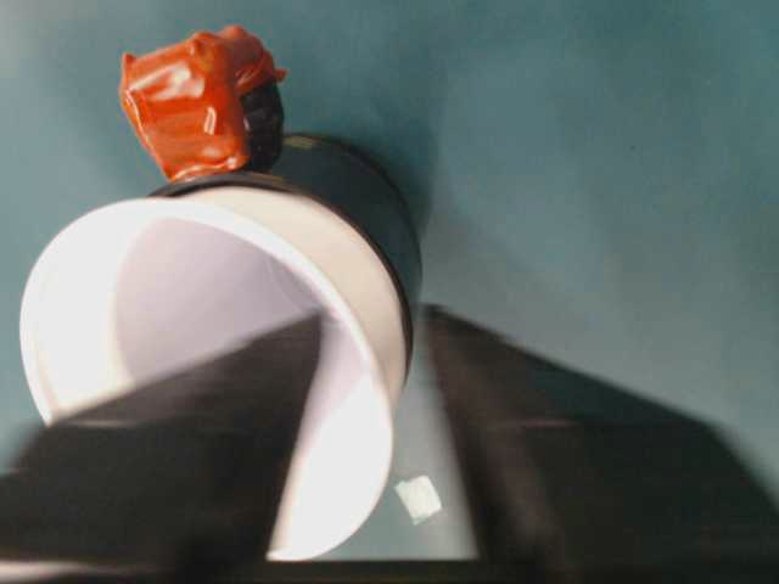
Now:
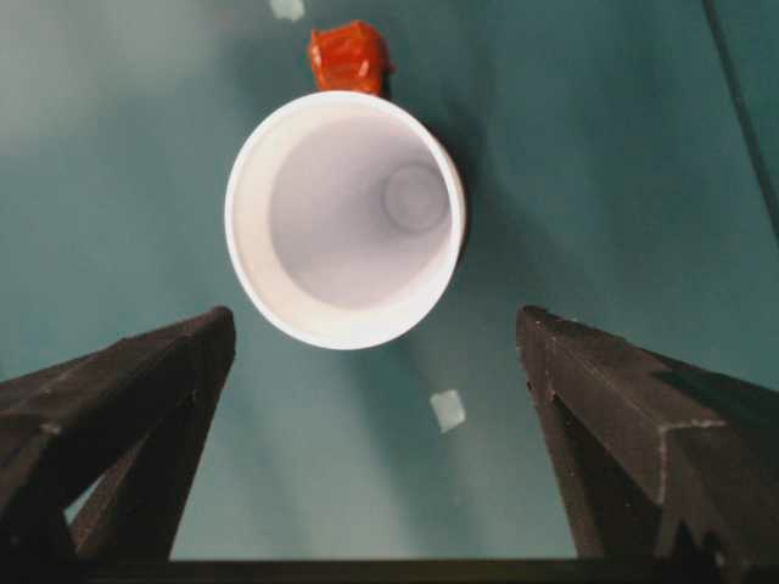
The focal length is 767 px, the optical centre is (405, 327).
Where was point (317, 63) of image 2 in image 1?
[134, 114]
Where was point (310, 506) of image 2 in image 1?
out of view
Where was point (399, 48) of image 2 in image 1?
[295, 23]
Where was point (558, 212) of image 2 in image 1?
[548, 245]
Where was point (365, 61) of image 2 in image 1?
[211, 108]
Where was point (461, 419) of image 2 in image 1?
[437, 507]
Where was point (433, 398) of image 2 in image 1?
[400, 486]
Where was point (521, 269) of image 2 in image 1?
[502, 324]
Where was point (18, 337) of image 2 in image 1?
out of view
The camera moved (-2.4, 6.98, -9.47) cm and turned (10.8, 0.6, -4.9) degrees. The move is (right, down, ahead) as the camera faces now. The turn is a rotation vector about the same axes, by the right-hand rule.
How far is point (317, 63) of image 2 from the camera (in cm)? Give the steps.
Same point in image 1: (134, 114)
Lens distortion: small
Corrected for the turn = (134, 114) rotated by (-10.8, -0.6, 4.9) degrees = (147, 241)
Parallax in y = 241 - 63 = 178 px
Pixels from centre = 241 - 327 = -86 px
Depth = (focal length * move down - pixels from centre * move ahead) / parallax = (767 * 6.98 - (-86) * (-9.47)) / 178 = (5353.66 - 814.42) / 178 = 4539.24 / 178 = 25.5 cm
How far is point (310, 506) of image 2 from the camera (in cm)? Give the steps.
Same point in image 1: out of view, so can't triangulate
Estimated depth ~ 35.5 cm
